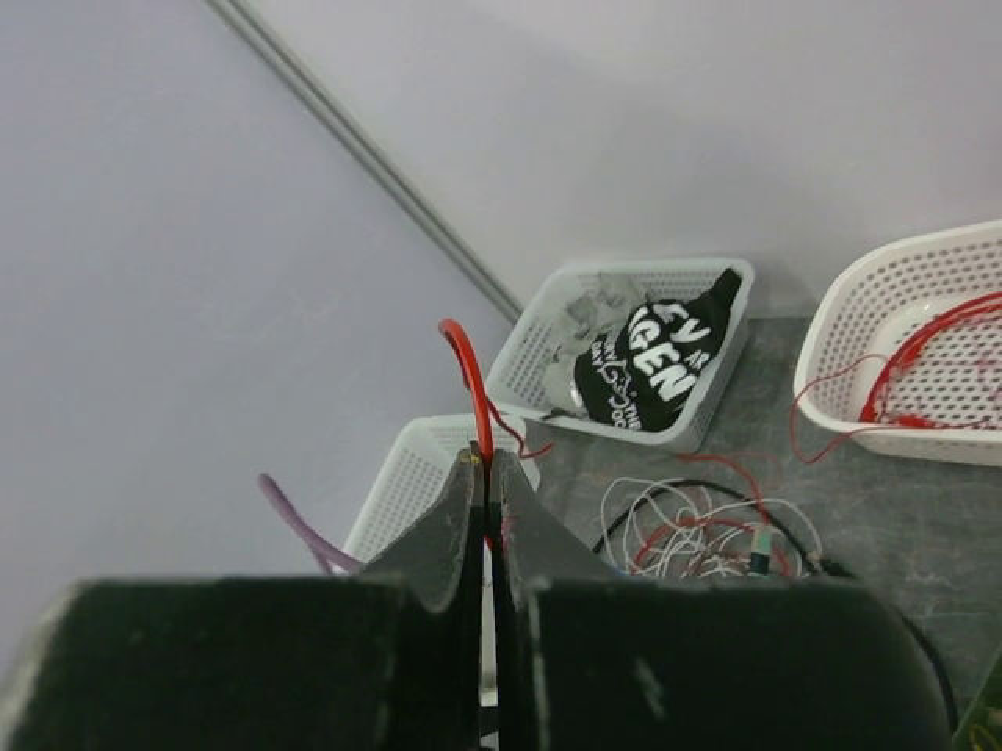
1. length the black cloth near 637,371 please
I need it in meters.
around 0.24 m
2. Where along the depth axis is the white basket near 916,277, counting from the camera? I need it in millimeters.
around 650 mm
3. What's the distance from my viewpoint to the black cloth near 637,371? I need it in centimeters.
around 72 cm
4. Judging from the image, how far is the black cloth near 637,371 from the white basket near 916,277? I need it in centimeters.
around 31 cm
